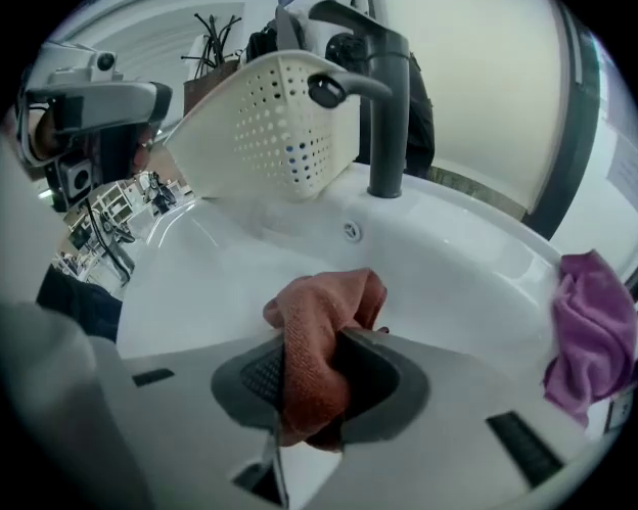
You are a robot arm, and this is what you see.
distance between pixel (259, 259) and pixel (290, 141) (millimetres) = 229
pixel (445, 197) distance from the basin seen at (445, 270) (millimetres) = 108
the basin seen at (445, 270) depth estimate (millimetres) = 114
pixel (445, 197) depth (from camera) (millimetres) = 157
more remote of pixel (329, 325) and pixel (265, 265) = pixel (265, 265)
pixel (290, 141) depth (millimetres) = 124
pixel (259, 259) observed depth (millimetres) = 298
pixel (224, 291) camera distance (millimetres) = 259
